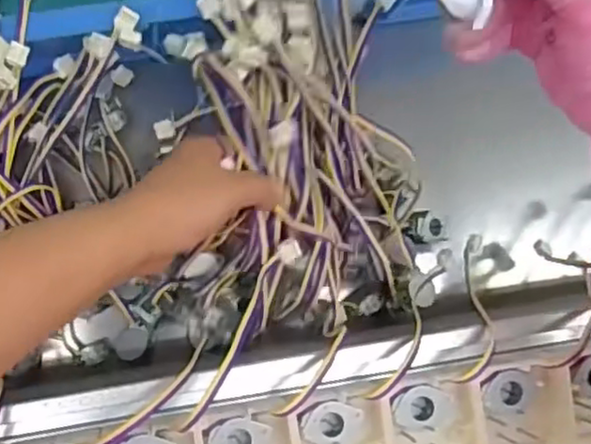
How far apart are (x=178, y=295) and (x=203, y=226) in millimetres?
109

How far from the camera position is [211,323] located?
413mm

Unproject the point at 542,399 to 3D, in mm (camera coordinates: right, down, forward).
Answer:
(135, 100, 397)

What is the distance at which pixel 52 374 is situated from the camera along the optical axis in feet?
1.449

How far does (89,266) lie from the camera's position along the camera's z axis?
1.063ft

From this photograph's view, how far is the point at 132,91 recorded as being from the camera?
1.611 ft

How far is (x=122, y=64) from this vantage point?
0.481 m

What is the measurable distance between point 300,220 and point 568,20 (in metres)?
0.180

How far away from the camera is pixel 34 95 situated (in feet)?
1.387

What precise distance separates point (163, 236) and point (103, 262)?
37 millimetres

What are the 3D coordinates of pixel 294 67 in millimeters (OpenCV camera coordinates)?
(-2, -88, 397)

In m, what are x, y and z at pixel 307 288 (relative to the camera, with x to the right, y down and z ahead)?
(0.006, 0.043, 0.437)

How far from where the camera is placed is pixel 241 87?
40.7 cm

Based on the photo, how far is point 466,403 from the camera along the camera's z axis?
382mm

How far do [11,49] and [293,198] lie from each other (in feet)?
0.631

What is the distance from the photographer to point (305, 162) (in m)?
0.425

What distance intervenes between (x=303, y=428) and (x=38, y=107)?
0.261 metres

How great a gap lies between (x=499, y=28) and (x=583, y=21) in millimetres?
48
